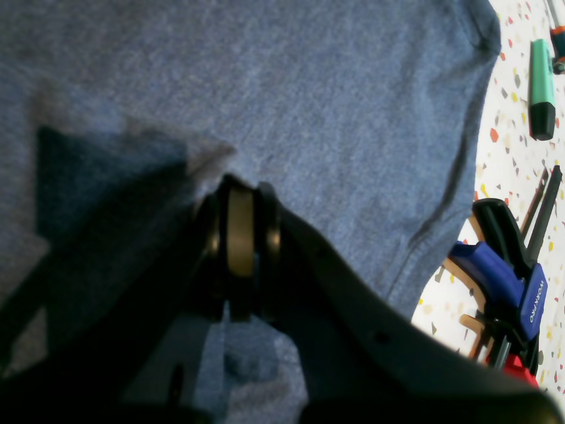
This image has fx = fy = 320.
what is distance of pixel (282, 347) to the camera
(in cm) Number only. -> 15.7
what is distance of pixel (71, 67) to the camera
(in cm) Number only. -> 10.6
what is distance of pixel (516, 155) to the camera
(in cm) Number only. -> 33.8
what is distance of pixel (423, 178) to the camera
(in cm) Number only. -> 23.5
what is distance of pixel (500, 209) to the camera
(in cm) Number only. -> 27.8
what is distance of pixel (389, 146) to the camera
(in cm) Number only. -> 21.2
